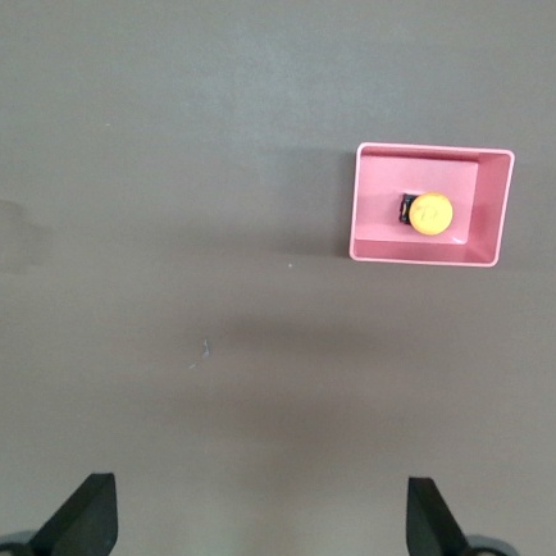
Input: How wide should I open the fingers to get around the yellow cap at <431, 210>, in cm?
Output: 4.0 centimeters
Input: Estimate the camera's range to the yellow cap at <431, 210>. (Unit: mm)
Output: 451 millimeters
